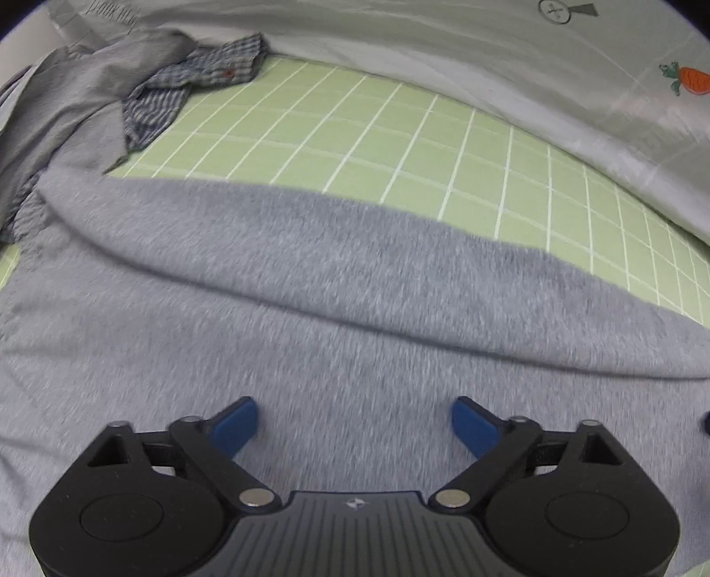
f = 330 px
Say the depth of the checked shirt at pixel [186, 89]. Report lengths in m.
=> ~0.262 m
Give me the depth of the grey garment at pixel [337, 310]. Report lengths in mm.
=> ~166 mm
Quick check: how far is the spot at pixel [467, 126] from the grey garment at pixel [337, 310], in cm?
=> ~21.0 cm
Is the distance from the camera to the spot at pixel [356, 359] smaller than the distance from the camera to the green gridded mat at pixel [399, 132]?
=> yes
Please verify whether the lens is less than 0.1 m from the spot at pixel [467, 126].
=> no
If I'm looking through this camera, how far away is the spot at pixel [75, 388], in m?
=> ~0.152 m
